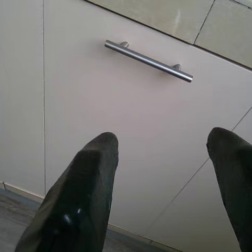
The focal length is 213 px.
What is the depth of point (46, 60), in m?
0.410
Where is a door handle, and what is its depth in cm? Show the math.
Position in the image: (148, 61)
Edge pixels: (106, 40), (193, 77)
Apparent size = sqrt((193 - 106)^2 + (77 - 40)^2) = 95 px
Actual size ≈ 14.8 cm
Distance = focal length * actual size / apparent size = 213 * 14.8 / 95 = 33.2 cm
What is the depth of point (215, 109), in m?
0.391
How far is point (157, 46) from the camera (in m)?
0.341
